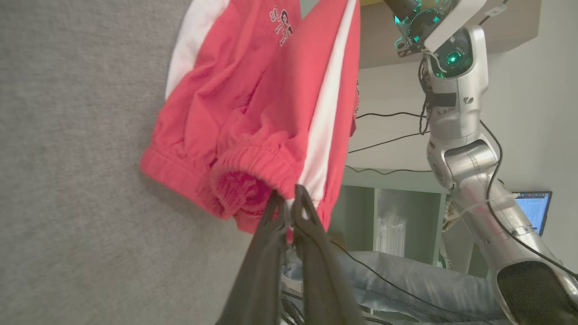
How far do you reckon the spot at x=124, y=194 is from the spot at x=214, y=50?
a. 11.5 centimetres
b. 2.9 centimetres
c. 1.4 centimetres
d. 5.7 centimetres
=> a.
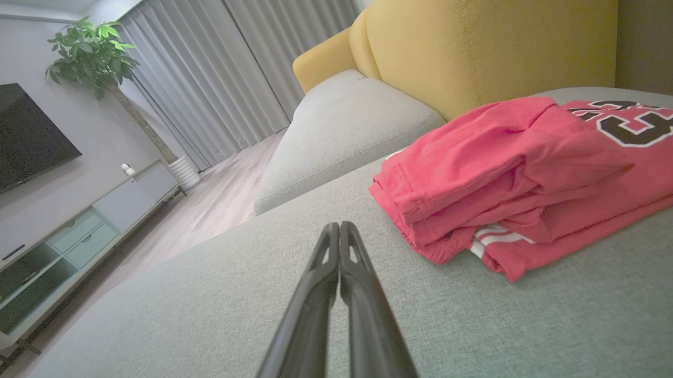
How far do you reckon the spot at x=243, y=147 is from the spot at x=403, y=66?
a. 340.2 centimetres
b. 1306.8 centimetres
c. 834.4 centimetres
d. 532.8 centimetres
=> a.
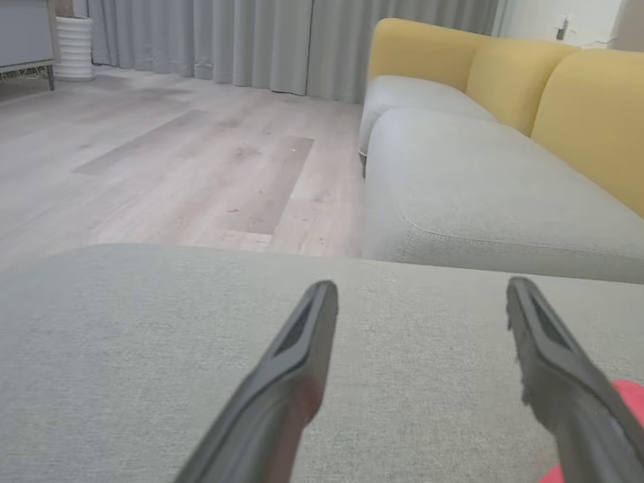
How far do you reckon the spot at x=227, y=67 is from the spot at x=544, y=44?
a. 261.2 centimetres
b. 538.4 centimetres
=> a.
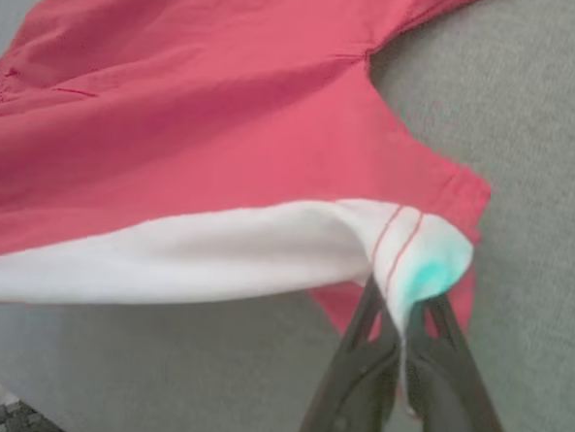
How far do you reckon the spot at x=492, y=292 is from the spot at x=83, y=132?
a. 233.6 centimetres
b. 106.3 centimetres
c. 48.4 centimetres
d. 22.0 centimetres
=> d.
